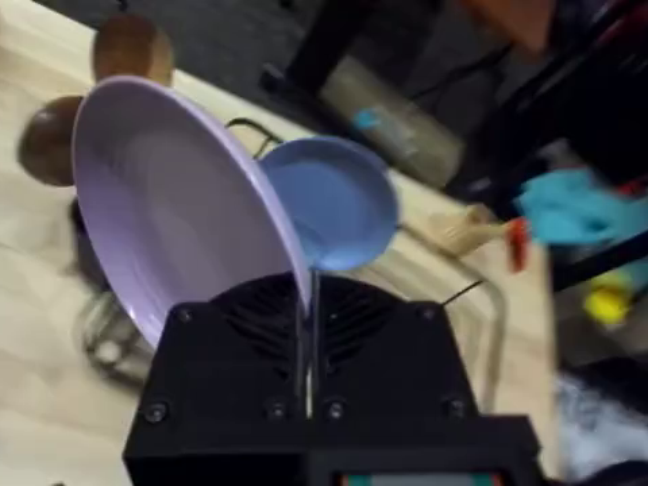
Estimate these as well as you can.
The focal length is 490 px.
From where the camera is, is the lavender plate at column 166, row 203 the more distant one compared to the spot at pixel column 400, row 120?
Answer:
nope
